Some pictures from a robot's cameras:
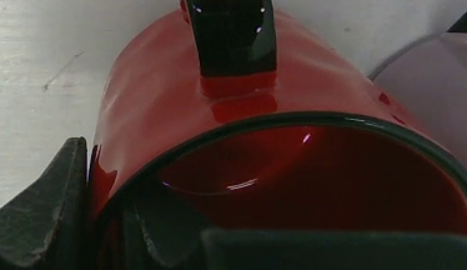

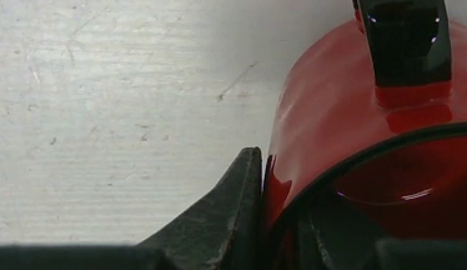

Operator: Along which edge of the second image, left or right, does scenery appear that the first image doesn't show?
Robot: Left
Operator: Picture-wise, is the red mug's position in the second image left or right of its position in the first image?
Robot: Right
